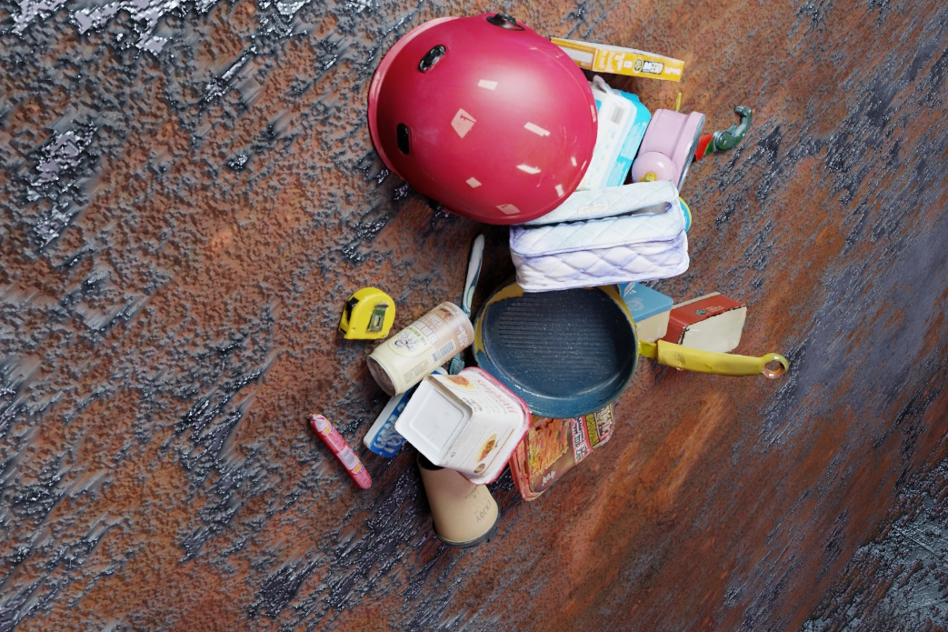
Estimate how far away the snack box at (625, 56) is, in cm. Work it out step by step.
Edge pixels: (555, 45), (684, 62)
Physical size parallel to the image plane ≈ 14.6 cm
Apparent size = √((684 - 555)² + (62 - 45)²) = 130 px
Focal length ≈ 830 px
Distance from the camera = focal length × physical size / apparent size = 830 × 14.6 / 130 = 93.2 cm
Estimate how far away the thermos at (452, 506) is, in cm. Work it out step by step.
Edge pixels: (420, 453), (444, 543)
Physical size parallel to the image plane ≈ 11.9 cm
Apparent size = √((444 - 420)² + (543 - 453)²) = 93 px
Distance from the camera = focal length × physical size / apparent size = 830 × 11.9 / 93 = 106.2 cm
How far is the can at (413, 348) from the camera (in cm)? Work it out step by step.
Edge pixels: (374, 379), (467, 315)
Physical size parallel to the image plane ≈ 12.7 cm
Apparent size = √((467 - 374)² + (379 - 315)²) = 113 px
Distance from the camera = focal length × physical size / apparent size = 830 × 12.7 / 113 = 93.3 cm
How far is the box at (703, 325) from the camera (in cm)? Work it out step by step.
Edge pixels: (670, 310), (743, 330)
Physical size parallel to the image plane ≈ 11.9 cm
Apparent size = √((743 - 670)² + (330 - 310)²) = 76 px
Distance from the camera = focal length × physical size / apparent size = 830 × 11.9 / 76 = 130.0 cm
